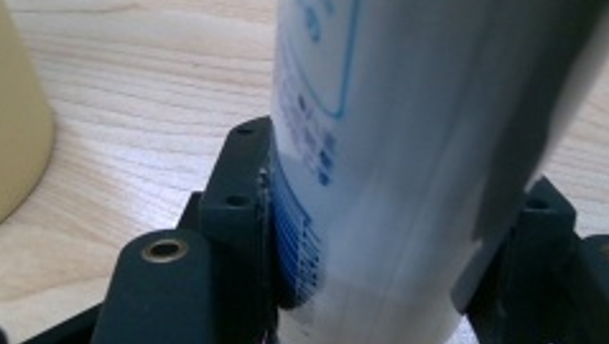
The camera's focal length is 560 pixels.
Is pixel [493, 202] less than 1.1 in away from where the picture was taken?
No
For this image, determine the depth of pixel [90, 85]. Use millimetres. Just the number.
191
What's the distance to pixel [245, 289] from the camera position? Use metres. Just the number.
0.079
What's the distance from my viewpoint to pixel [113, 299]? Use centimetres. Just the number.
6.3
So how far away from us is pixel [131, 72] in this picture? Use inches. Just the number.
7.6
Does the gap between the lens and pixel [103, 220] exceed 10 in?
No
